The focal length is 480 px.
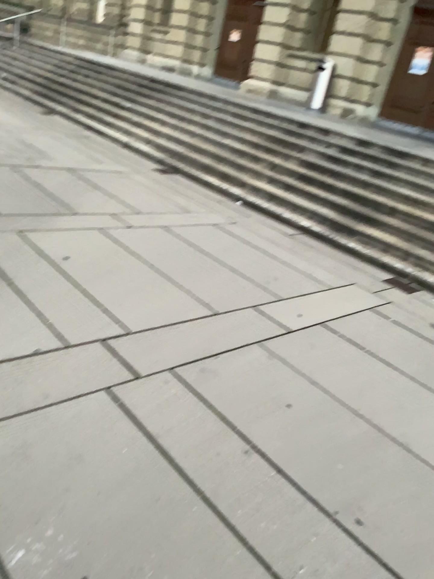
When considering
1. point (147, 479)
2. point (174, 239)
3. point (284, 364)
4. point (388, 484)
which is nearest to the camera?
point (147, 479)

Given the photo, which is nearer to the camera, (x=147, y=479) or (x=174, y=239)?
(x=147, y=479)

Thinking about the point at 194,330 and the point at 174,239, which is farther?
the point at 174,239

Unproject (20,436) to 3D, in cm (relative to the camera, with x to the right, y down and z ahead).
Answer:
(-81, 64, 199)

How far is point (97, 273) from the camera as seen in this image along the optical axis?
3645 mm

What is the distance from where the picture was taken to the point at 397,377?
3.20 meters

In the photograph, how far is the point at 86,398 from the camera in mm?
2291

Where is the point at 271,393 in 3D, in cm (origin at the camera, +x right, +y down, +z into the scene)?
(31, 62, 269)

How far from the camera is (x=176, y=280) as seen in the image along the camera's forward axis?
388cm

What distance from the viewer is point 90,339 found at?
2.77 metres

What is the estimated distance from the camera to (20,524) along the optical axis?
1627mm

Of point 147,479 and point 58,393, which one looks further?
point 58,393

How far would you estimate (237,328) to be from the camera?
3344 mm

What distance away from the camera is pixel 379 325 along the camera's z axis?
3.95 m

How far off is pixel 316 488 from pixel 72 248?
2.76 metres

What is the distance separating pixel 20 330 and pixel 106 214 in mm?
2436

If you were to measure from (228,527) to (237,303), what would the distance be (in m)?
2.08

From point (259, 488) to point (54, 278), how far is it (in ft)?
6.98

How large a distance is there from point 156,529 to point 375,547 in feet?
2.84

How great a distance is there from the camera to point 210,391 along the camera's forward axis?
2.58 metres

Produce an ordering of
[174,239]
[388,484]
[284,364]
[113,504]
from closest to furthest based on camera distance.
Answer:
[113,504]
[388,484]
[284,364]
[174,239]

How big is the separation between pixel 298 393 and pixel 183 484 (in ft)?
3.38

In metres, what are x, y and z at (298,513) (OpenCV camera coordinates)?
(0.33, 0.94, 1.95)
